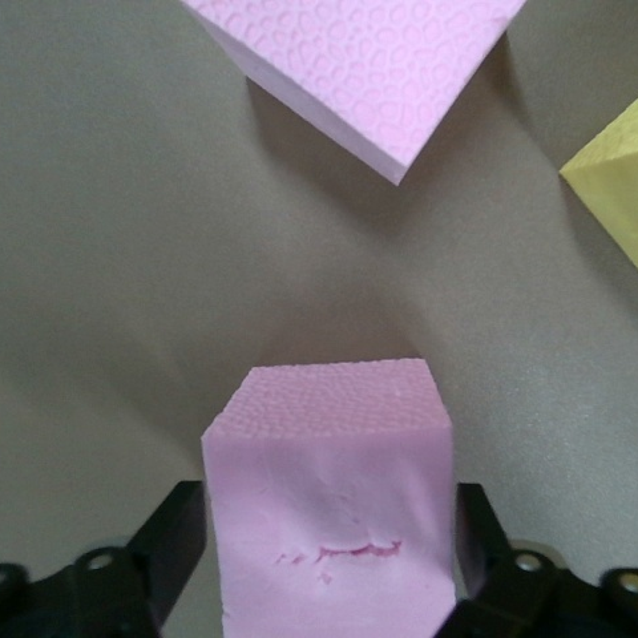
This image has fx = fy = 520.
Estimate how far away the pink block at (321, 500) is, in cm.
12.3
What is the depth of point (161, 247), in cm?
17.2
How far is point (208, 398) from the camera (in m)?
0.181
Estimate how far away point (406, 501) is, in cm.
12.2
